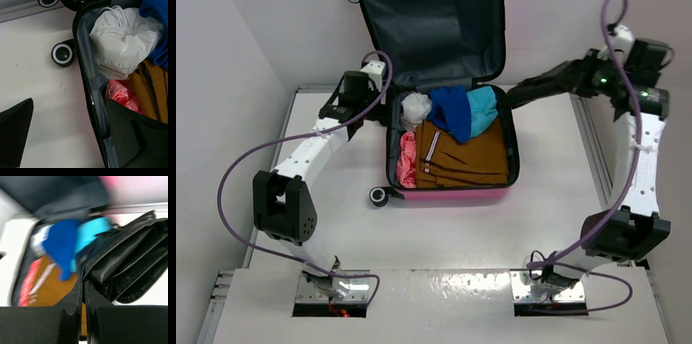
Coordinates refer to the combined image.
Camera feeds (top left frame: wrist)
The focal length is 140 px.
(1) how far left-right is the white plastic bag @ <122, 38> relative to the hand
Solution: From here, 91 mm right.
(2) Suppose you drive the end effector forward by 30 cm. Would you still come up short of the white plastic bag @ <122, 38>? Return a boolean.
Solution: False
